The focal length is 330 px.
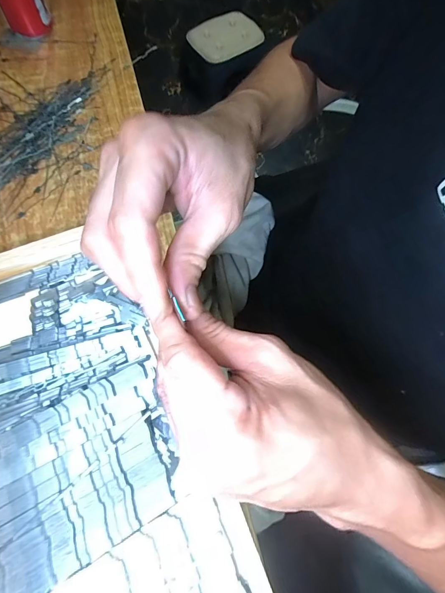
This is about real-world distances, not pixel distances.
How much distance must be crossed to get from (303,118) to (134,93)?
0.207m

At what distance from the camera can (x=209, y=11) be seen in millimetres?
1588

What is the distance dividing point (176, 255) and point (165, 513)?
202 millimetres

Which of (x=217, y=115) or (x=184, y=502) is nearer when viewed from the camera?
(x=217, y=115)

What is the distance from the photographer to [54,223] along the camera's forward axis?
0.316 metres

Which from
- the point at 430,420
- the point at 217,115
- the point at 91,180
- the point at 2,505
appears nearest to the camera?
the point at 217,115

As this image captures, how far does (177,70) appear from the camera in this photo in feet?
4.080

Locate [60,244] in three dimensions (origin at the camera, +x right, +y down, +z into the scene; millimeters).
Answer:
(-152, -51, 289)

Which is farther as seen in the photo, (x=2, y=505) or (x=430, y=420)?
(x=430, y=420)

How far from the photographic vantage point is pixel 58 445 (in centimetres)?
26.3

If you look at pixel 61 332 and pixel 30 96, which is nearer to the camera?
pixel 61 332

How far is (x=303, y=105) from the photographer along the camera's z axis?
0.301 m

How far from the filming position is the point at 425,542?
19.4cm

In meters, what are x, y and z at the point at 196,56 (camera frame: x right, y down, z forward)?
(-0.106, -0.988, 1.195)

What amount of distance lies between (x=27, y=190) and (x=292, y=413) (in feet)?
1.088

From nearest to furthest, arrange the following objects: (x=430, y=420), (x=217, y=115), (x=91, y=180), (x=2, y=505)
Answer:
1. (x=217, y=115)
2. (x=2, y=505)
3. (x=430, y=420)
4. (x=91, y=180)

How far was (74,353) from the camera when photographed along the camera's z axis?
27.8cm

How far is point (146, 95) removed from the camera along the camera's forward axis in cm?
126.3

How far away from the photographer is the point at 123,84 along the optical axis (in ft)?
1.194

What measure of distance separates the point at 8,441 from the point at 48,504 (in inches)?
2.17

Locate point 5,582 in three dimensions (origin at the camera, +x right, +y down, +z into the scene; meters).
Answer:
(-0.149, 0.188, 0.243)

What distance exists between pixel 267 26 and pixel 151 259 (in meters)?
1.969

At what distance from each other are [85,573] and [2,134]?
410 mm
